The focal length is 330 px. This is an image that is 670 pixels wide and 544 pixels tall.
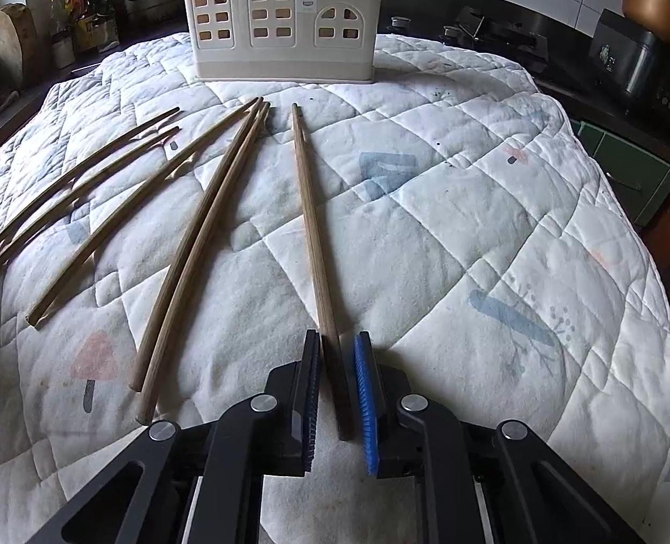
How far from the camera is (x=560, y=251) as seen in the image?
0.165m

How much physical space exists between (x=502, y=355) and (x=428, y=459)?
8.6 centimetres

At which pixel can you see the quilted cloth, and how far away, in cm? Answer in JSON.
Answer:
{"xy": [441, 217], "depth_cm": 17.6}

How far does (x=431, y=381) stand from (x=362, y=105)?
227 millimetres

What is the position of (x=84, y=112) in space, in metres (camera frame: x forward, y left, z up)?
(0.265, 0.291, 0.182)

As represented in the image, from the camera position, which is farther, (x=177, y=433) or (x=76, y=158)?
(x=76, y=158)

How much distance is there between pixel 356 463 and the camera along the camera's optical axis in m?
0.103

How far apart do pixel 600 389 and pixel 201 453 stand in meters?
0.169

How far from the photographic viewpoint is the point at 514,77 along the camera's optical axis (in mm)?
351

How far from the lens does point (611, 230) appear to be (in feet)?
0.589

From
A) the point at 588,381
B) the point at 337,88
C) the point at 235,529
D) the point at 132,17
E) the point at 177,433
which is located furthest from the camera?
the point at 132,17

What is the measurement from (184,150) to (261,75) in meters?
0.144

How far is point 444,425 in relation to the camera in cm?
7.0

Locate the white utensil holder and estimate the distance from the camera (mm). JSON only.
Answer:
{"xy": [281, 14], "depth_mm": 227}

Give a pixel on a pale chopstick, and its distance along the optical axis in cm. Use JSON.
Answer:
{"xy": [313, 227], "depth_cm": 16.2}

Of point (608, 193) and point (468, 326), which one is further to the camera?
point (608, 193)

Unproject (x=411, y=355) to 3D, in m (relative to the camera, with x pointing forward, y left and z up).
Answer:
(0.129, -0.031, -0.034)

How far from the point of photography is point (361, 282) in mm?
149

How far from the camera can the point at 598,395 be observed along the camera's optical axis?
11.3cm

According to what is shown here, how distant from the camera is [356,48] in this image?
0.837 feet
